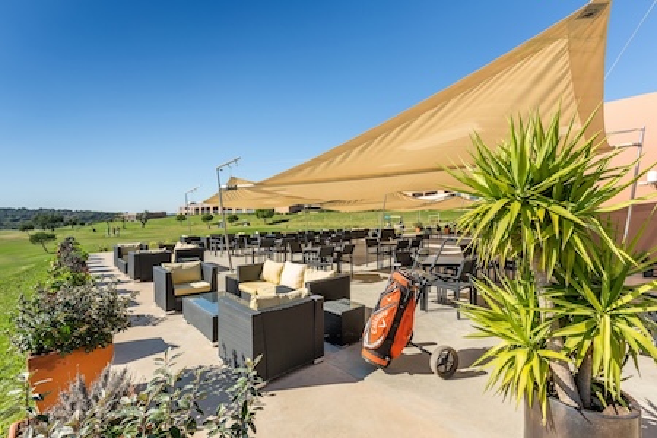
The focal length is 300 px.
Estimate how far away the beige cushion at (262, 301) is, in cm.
309.2
